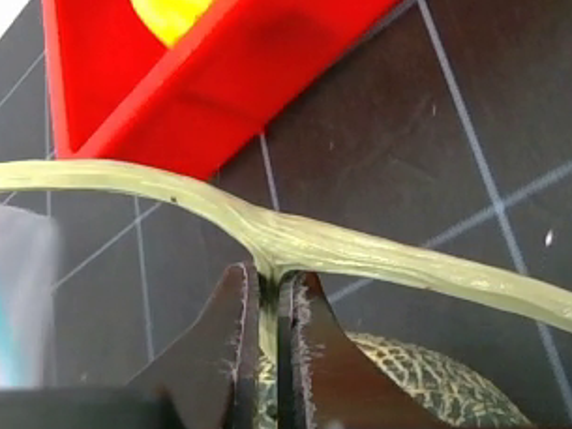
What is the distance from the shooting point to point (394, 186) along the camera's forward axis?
11.85 inches

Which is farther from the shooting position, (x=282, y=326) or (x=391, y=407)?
(x=282, y=326)

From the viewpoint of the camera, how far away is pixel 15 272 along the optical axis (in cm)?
50.6

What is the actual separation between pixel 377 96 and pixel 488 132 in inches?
2.40

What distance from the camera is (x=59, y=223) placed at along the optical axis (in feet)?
1.677

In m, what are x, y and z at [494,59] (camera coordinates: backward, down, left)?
(-0.280, -0.060, -0.080)

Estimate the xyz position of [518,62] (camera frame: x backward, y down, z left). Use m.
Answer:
(-0.271, -0.056, -0.086)

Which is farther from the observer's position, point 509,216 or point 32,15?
point 32,15

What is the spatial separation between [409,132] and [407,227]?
0.133ft

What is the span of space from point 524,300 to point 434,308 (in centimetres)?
13.8

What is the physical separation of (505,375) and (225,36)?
0.162 meters

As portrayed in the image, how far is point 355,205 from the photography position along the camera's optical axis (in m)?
0.314

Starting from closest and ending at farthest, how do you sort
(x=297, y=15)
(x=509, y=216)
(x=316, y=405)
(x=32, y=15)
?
(x=316, y=405), (x=509, y=216), (x=297, y=15), (x=32, y=15)

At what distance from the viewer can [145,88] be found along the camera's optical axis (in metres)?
0.306

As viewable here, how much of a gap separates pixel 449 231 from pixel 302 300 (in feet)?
0.537

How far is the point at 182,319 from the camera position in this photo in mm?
383

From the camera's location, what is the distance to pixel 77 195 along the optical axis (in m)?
0.500

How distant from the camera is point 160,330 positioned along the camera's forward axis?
39.5 cm

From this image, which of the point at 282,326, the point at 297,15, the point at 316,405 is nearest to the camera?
the point at 316,405

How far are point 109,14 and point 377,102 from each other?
0.195 meters

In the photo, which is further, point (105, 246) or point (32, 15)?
point (32, 15)

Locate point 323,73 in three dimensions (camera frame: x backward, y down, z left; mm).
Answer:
(-347, -67, -18)

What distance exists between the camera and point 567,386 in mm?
231
